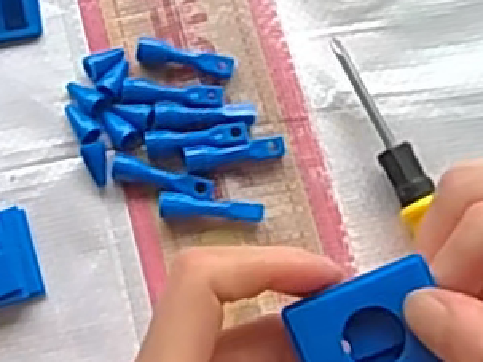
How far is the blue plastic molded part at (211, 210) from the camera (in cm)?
34.4
